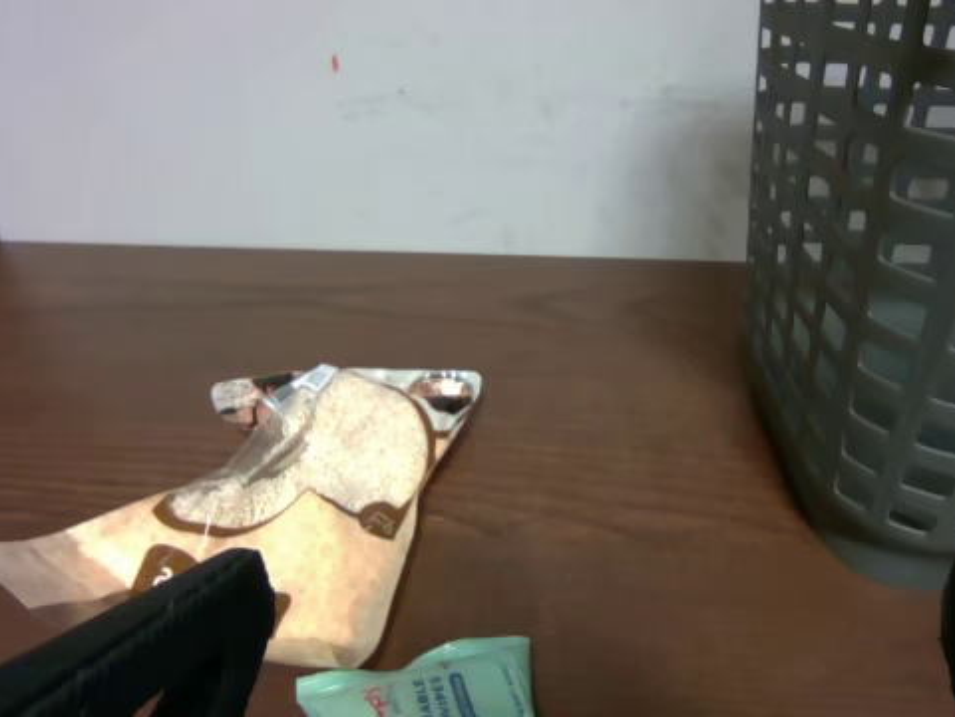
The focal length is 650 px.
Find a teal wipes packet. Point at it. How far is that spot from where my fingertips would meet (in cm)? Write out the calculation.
Where the fingertips would meet: at (569, 589), depth ≈ 9.5 cm
Teal wipes packet: at (466, 680), depth ≈ 22.6 cm
Ahead = object depth - fingertip depth = 22.6 - 9.5 = 13.1 cm
Right of the fingertips ≈ -3.7 cm
Down from the fingertips ≈ 7.9 cm
Straight-line distance = √(ahead² + right² + down²) = √(13.1² + (-3.7)² + 7.9²) = 15.7 cm
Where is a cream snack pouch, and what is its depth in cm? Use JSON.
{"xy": [313, 494], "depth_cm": 31.2}
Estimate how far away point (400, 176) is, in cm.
57.8
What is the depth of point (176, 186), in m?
0.589
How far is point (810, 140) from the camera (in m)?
0.274
